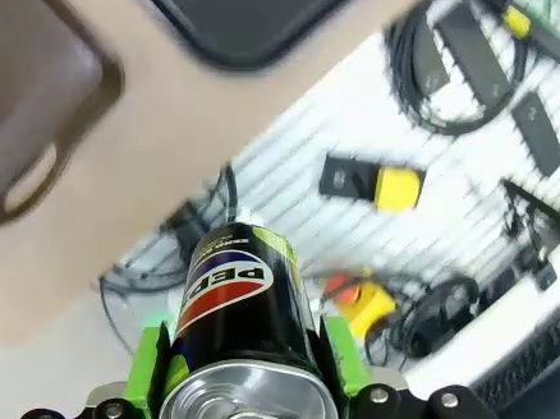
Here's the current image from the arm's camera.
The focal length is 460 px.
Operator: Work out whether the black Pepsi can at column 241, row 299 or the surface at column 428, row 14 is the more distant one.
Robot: the surface at column 428, row 14
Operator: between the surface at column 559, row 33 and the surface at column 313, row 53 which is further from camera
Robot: the surface at column 559, row 33
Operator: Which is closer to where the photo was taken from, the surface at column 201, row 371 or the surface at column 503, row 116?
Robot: the surface at column 201, row 371
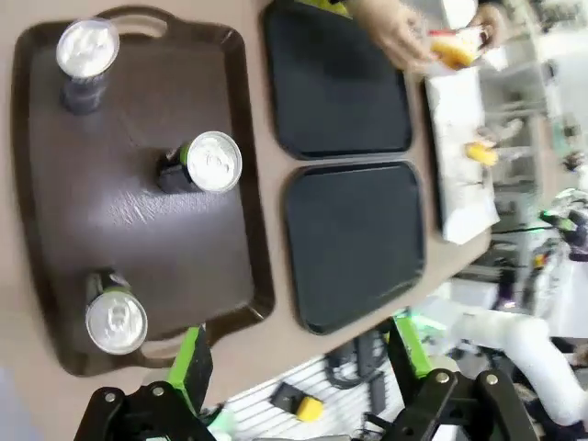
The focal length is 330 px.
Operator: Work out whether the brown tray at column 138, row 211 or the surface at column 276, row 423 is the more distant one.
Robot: the surface at column 276, row 423
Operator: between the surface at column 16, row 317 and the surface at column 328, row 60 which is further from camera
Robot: the surface at column 328, row 60
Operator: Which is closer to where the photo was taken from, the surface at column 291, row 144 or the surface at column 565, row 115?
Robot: the surface at column 291, row 144
